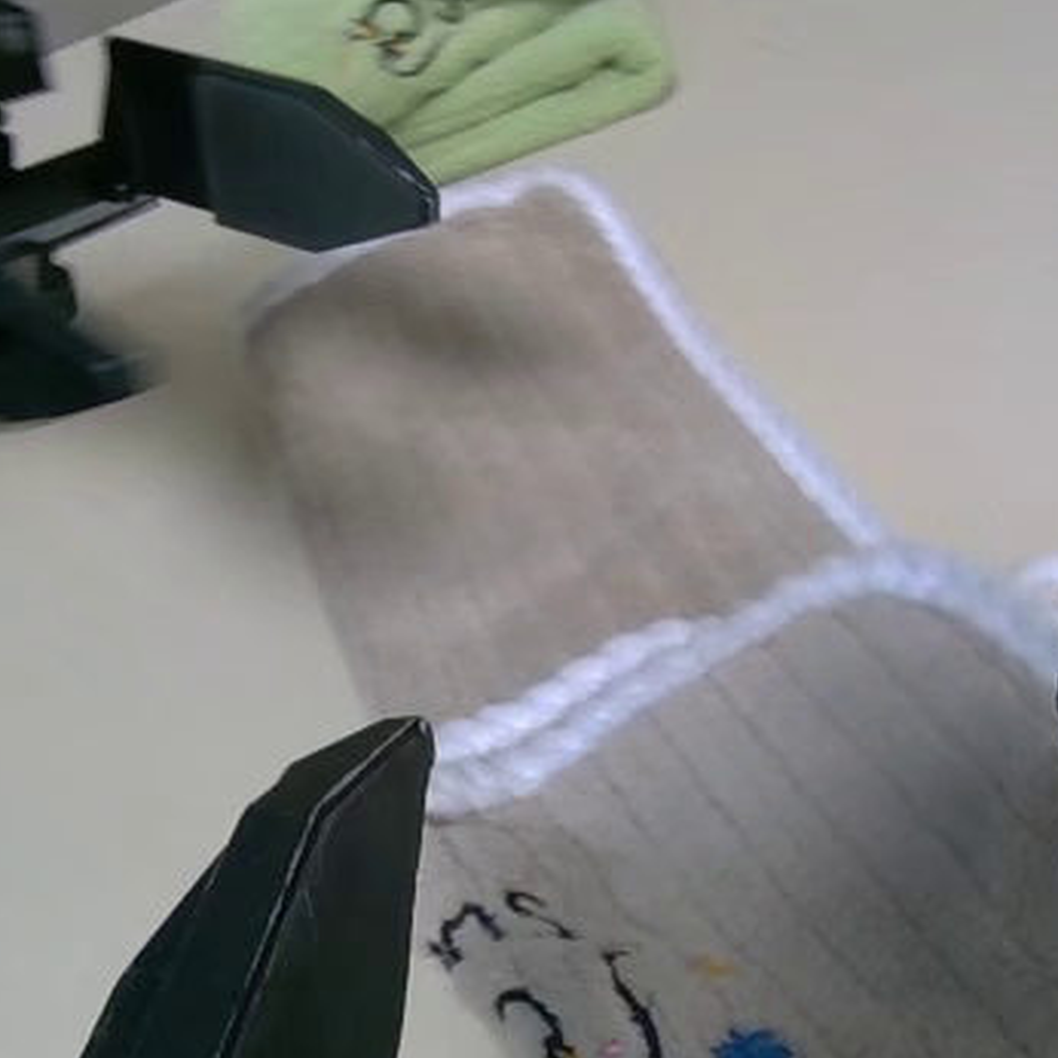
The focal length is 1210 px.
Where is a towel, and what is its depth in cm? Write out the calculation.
Pixel: (493, 38)
Edges: (227, 48), (665, 48)
Size in pixels = 665 - 227 = 438 px
Actual size ≈ 15.1 cm
Depth = focal length * actual size / size in pixels = 1210 * 15.1 / 438 = 41.7 cm
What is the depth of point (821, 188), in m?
0.345
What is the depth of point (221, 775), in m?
0.238
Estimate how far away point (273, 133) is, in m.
0.226
